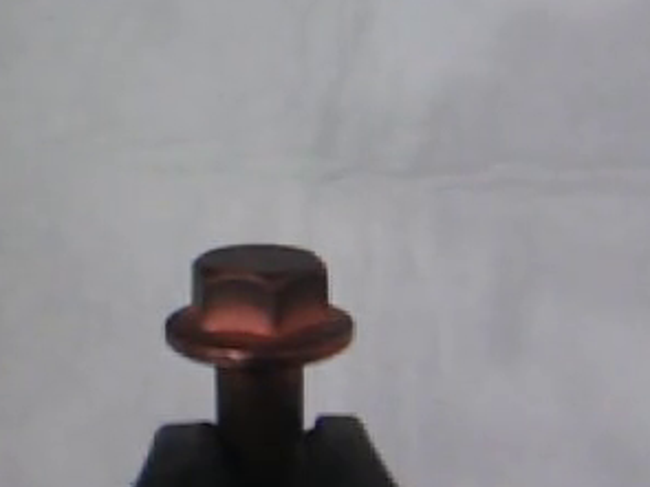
If I drew a straight line from point (98, 243) to the bolt at pixel (261, 311), how long would it be, in centimeters? Reply in plain English.
Between point (98, 243) and the bolt at pixel (261, 311), the distance is 16.6 centimeters.
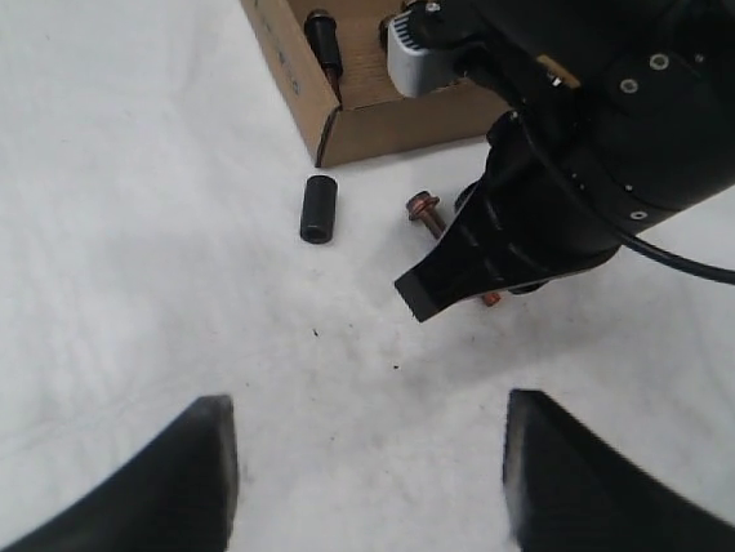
If I drew a straight line from point (335, 123) to the loose black sleeve at pixel (319, 210), how long would it be, in centimeters? Reply in plain English.
Between point (335, 123) and the loose black sleeve at pixel (319, 210), the distance is 4.6 centimeters.
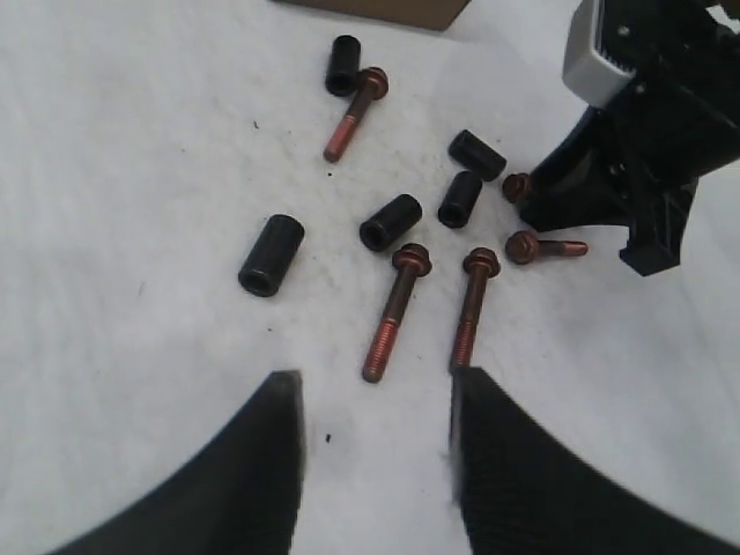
If I drew a straight line from point (213, 98) to the lone sleeve at pixel (272, 256), how long would it be, in centimeters? Reply in plain English.
Between point (213, 98) and the lone sleeve at pixel (272, 256), the distance is 9.4 centimeters.
